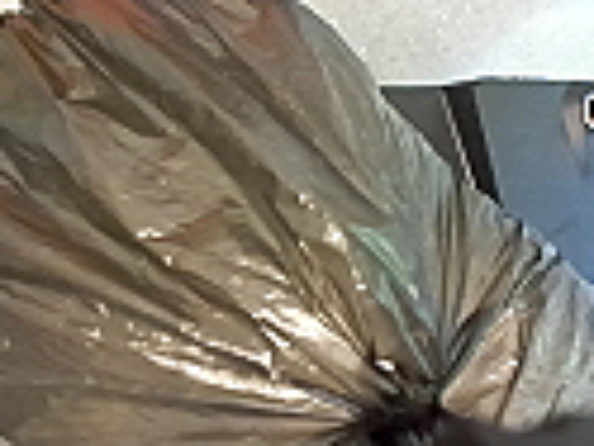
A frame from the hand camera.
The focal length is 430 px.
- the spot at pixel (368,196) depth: 5 inches.
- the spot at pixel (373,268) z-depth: 5 inches.
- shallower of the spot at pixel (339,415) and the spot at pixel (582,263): The spot at pixel (339,415).
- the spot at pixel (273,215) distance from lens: 5 inches.
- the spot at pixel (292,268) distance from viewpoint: 5 inches.
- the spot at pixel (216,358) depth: 5 inches.
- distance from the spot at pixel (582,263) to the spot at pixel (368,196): 19 inches.
